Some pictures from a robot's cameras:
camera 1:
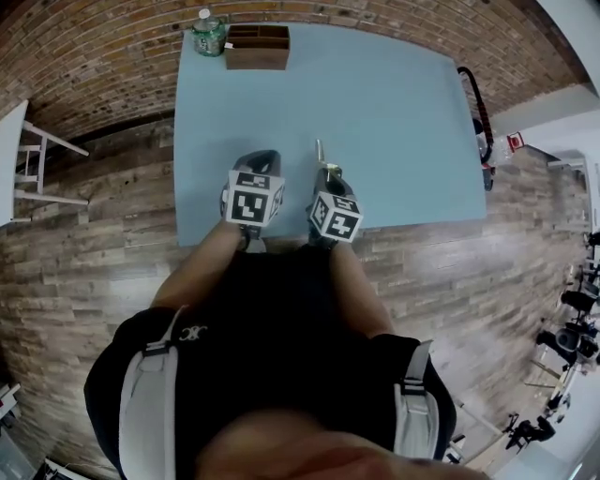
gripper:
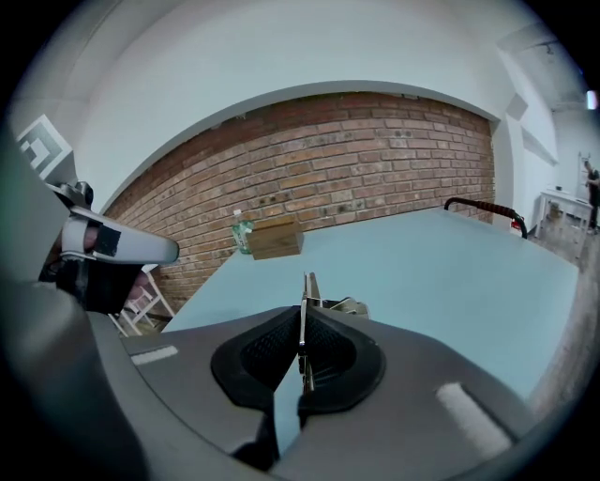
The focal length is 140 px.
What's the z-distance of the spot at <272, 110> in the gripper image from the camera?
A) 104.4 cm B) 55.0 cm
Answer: B
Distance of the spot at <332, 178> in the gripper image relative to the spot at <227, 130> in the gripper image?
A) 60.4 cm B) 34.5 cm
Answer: A
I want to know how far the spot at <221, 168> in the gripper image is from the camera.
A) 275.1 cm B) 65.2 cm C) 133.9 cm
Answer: B
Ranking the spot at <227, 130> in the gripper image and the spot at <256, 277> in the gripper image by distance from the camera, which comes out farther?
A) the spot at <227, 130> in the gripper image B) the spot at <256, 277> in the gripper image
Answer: A
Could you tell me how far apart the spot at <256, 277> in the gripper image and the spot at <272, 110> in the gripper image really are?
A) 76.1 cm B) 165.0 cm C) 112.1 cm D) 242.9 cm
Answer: A
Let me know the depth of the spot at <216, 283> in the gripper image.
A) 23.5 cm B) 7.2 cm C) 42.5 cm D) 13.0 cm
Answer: C
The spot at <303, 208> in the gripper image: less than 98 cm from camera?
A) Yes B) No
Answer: A
